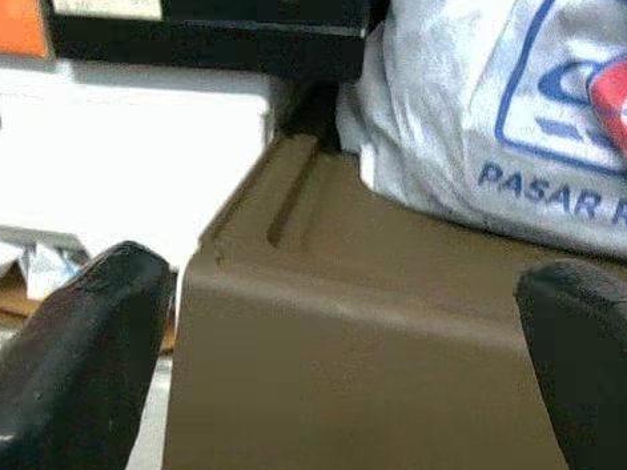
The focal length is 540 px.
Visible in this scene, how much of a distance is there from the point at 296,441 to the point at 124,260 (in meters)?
0.216

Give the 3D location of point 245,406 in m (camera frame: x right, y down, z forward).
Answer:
(-0.035, 0.087, 0.270)

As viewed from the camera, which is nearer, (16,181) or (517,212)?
(517,212)

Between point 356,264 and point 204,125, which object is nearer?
point 356,264

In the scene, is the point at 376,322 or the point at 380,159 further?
the point at 380,159

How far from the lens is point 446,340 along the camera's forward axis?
247 millimetres

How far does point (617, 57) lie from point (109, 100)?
0.323m

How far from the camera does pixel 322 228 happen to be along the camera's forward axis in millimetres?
318

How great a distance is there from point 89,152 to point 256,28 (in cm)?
16.9

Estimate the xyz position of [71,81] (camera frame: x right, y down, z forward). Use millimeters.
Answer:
(-173, -109, 384)

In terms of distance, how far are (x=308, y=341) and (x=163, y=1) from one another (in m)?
0.230

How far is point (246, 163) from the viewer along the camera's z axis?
0.405m

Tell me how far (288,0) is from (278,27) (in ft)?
0.055

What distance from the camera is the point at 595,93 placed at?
0.300 m

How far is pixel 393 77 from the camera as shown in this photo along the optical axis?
35.3 cm

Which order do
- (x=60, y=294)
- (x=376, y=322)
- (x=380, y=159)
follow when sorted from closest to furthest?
(x=60, y=294)
(x=376, y=322)
(x=380, y=159)

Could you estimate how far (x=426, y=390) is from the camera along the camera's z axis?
0.834 ft

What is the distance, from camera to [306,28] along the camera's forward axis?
33.6 centimetres

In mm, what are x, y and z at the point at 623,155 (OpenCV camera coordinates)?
(171, -44, 304)

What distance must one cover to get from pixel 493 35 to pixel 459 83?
3.1cm

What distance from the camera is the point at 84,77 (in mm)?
381

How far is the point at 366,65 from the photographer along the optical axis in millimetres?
372

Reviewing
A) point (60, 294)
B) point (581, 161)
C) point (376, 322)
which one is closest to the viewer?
point (60, 294)
